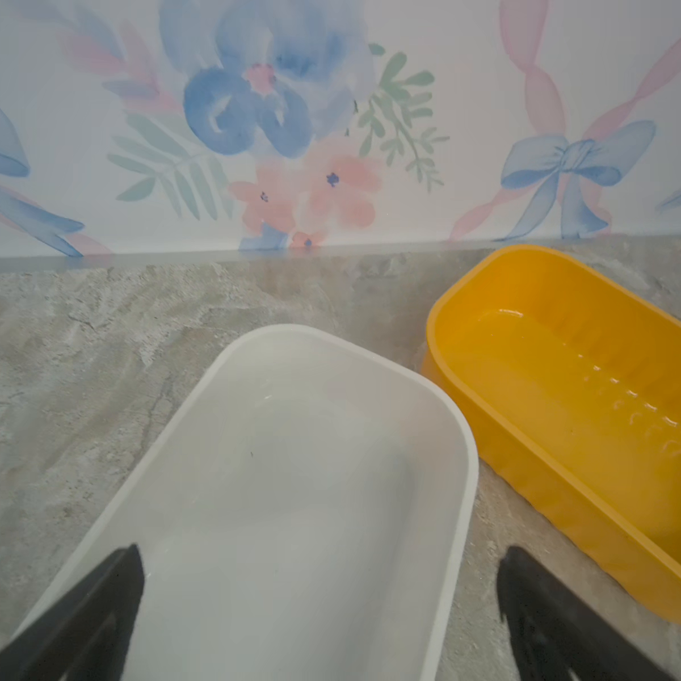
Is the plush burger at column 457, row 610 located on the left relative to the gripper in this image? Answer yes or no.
No plush burger in view, so I can't say.
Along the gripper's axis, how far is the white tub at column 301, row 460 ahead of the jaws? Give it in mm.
About 142 mm.
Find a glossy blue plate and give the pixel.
I can't answer that: there isn't a glossy blue plate in the photo.
